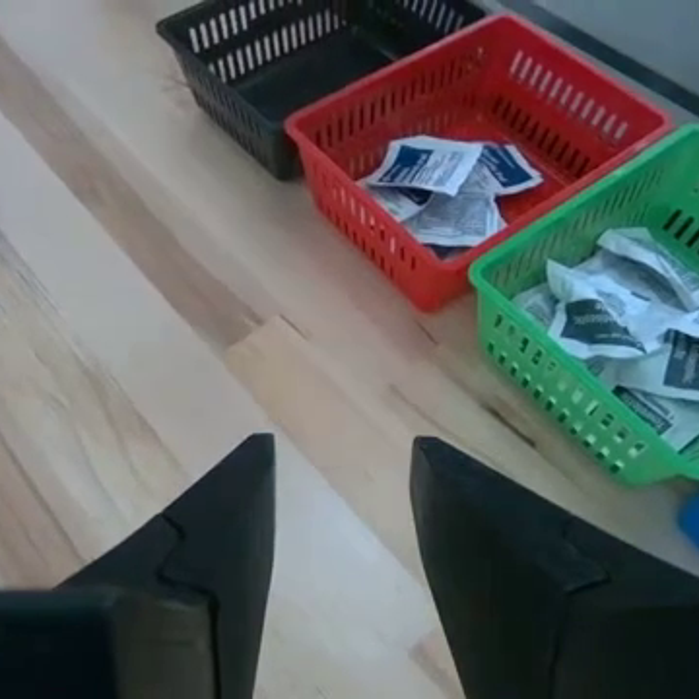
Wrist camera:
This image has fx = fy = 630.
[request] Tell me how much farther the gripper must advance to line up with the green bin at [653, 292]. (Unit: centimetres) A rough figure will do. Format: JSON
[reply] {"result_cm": 19}
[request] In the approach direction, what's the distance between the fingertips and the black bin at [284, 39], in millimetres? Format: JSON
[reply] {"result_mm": 346}
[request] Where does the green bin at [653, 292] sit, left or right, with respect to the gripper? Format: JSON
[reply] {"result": "right"}
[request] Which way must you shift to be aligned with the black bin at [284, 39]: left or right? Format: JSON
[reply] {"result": "left"}
